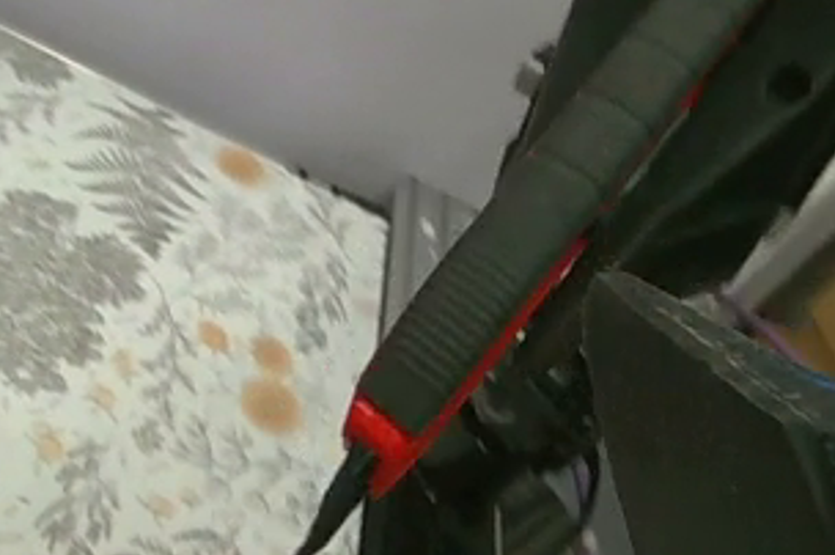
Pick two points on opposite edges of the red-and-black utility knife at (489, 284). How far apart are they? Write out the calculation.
True size: about 1.8 cm
Opposite edges: (448, 254), (532, 316)
Size in pixels = sqrt((532 - 448)^2 + (316 - 254)^2) = 104 px
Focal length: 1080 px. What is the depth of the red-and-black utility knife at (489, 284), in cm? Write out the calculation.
Distance = focal length * true size / size in pixels = 1080 * 1.8 / 104 = 18.7 cm
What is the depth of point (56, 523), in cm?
51.2
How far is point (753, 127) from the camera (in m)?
0.22
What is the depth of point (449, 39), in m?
0.80
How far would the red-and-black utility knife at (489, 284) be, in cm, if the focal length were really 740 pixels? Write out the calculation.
Distance = focal length * true size / size in pixels = 740 * 1.8 / 104 = 12.8 cm
